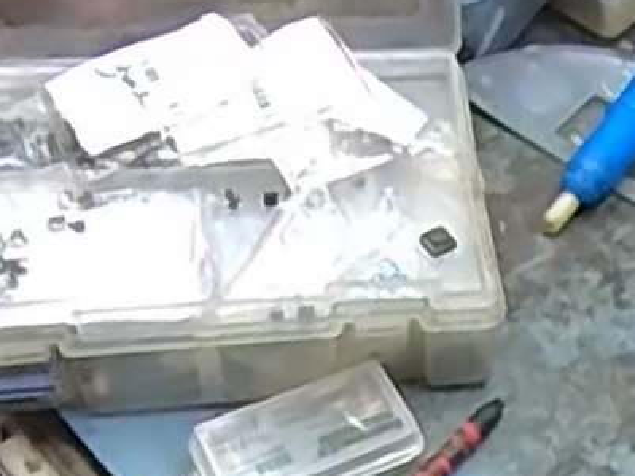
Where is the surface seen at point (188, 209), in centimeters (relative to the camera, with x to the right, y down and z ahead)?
(-5.2, -1.2, 53.5)

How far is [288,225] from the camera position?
20.29 inches

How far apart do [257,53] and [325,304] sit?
131 mm

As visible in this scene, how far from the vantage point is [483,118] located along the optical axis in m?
0.641

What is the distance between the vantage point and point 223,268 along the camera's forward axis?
0.511 m

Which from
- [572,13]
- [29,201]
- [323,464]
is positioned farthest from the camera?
[572,13]

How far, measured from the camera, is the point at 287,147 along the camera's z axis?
542 millimetres

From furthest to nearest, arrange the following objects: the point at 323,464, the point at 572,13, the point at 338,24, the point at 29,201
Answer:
1. the point at 572,13
2. the point at 338,24
3. the point at 29,201
4. the point at 323,464

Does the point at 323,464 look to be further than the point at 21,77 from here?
No

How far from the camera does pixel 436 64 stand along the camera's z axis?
1.977 ft

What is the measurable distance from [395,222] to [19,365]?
15.6cm

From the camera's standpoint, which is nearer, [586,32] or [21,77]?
[21,77]

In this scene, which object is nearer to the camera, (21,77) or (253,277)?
(253,277)

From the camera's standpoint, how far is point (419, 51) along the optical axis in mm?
610

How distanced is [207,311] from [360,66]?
0.152 metres

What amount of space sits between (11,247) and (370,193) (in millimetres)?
144

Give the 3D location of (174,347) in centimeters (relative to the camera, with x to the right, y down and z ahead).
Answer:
(-5.3, 4.1, 49.7)

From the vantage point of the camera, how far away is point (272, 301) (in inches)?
19.34

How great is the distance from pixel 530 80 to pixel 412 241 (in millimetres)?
183

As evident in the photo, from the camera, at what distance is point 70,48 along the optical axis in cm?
59.5

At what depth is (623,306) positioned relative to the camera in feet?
1.839

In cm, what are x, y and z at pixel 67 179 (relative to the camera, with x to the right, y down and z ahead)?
(-10.1, -2.5, 53.5)

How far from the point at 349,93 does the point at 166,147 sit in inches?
3.29
